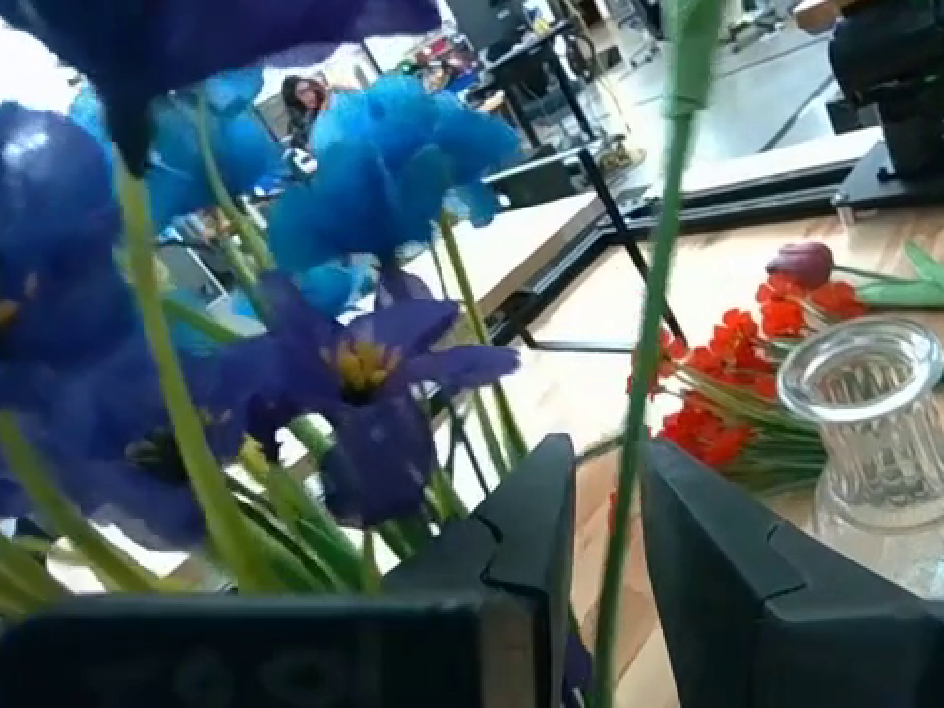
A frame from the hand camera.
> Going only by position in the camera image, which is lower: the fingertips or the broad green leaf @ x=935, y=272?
the fingertips
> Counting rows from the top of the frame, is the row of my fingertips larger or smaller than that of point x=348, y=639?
smaller
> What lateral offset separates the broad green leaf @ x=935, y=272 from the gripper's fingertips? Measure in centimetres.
24 centimetres to the right
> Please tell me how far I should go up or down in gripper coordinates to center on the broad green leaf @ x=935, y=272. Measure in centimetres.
3 centimetres down
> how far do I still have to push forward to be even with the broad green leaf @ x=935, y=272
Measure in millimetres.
312 millimetres
